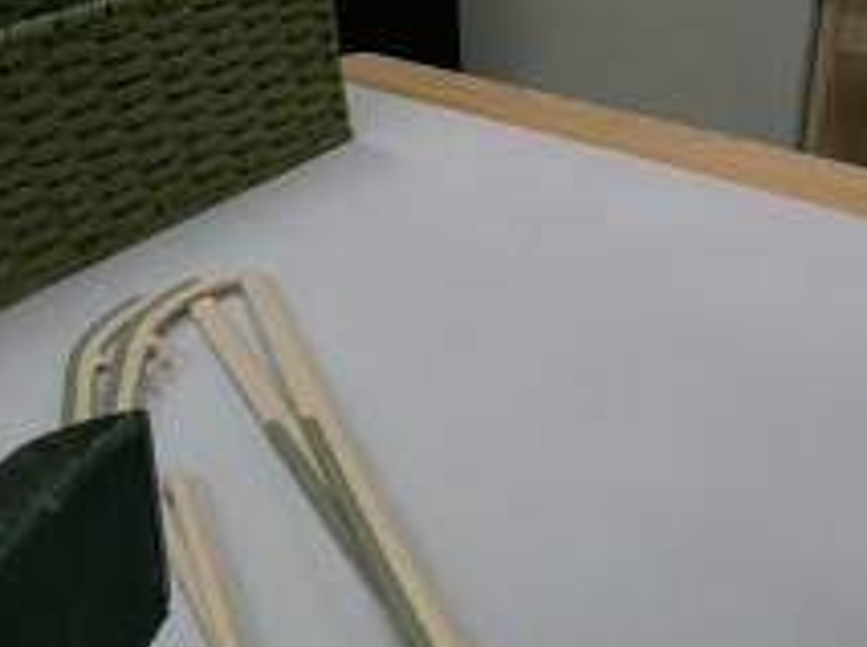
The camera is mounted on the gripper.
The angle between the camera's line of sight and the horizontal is 34 degrees.
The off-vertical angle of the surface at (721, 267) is 90 degrees.
